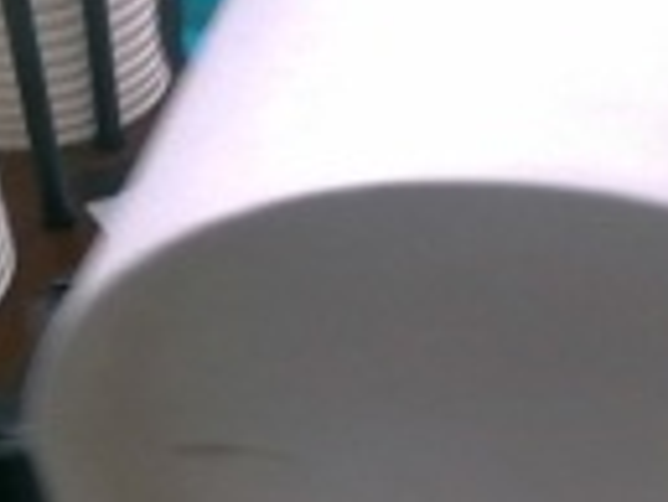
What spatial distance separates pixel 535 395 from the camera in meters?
0.064

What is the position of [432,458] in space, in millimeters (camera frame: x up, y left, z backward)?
(-13, -6, -69)

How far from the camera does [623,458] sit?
0.216 feet

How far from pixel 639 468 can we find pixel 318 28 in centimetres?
3.3

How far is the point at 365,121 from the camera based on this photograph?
2.45 inches

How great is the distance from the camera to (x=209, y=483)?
0.074m

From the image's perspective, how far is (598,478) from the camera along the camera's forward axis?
0.220ft

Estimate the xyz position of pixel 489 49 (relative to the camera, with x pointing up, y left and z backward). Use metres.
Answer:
(0.011, -0.009, -0.064)

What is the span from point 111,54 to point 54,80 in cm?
1.6

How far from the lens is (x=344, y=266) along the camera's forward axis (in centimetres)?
6.2

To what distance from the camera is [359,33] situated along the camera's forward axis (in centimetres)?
6.8

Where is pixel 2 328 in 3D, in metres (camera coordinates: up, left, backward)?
(-0.017, 0.073, -0.254)

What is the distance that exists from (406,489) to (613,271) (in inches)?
0.85

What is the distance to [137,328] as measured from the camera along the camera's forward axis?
0.223 ft

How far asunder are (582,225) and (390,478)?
23mm

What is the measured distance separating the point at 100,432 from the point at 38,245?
21.2 cm

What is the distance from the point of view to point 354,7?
0.071 metres
